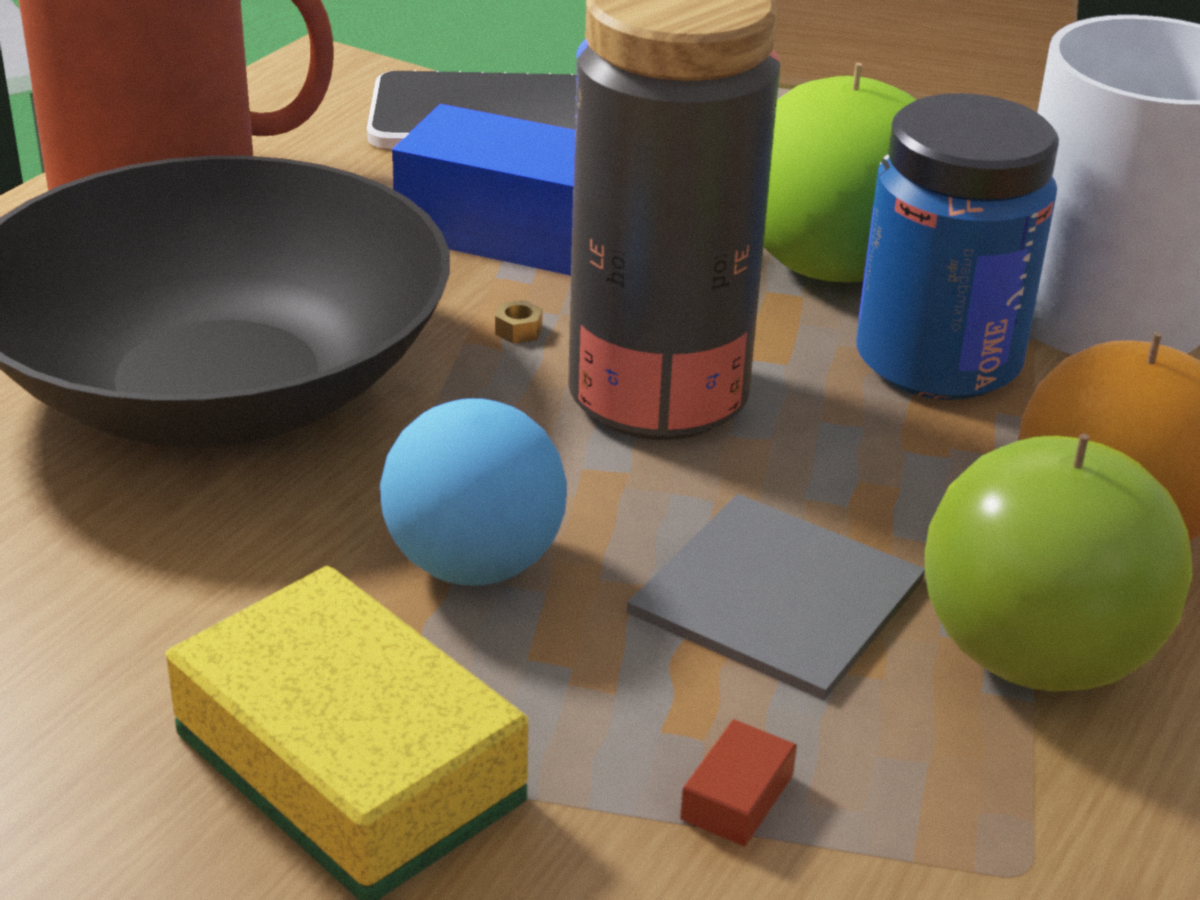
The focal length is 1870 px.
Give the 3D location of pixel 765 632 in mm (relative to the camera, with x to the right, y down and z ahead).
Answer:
(49, 54, 557)

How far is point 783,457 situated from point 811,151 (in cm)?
12.5

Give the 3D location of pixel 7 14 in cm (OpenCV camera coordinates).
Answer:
(-67.1, -49.3, 211.2)

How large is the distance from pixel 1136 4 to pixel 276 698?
260.6 cm

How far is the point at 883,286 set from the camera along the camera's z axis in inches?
25.78

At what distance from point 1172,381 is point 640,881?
0.228m

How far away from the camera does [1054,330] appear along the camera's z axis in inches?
27.50

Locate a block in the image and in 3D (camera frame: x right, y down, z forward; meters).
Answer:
(738, 782), at (0.037, 0.088, 0.494)

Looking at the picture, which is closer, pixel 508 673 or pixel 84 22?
pixel 508 673

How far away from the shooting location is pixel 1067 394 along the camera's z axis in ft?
1.888

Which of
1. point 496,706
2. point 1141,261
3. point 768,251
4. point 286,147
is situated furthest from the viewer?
point 286,147

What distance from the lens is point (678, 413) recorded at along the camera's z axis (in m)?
0.631

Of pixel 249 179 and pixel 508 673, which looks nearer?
pixel 508 673

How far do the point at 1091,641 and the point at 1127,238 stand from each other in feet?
0.688

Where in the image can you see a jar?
[670, 210]

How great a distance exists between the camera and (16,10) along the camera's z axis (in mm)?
2122

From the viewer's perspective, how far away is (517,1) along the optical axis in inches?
133.62

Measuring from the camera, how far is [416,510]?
21.47 inches

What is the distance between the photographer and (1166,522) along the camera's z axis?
0.515 meters
